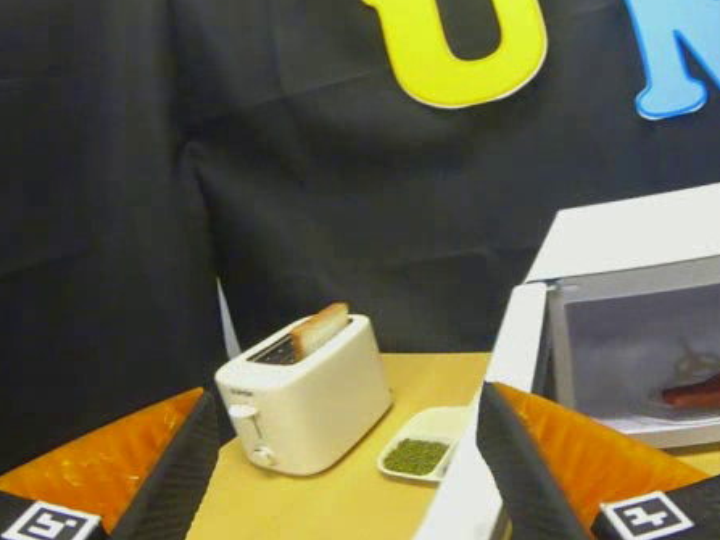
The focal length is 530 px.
[request] how much farther is point (7,261) compared to the white toaster located at (303,390)
Answer in millimeters. Tell me briefly.
[reply] Around 149mm deeper.
[request] how far apart point (7,261) and point (669,102)
Answer in millimeters. Tell me briefly.
[reply] Best guess: 1027mm.
[request] Which of point (322,153) and point (669,276) is at the greater distance from the camera? Tell me briefly.
[reply] That would be point (322,153).
[request] What's the camera depth reading for point (111,303) in millimeters? Tell me briefly.
[reply] Somewhere near 824mm.
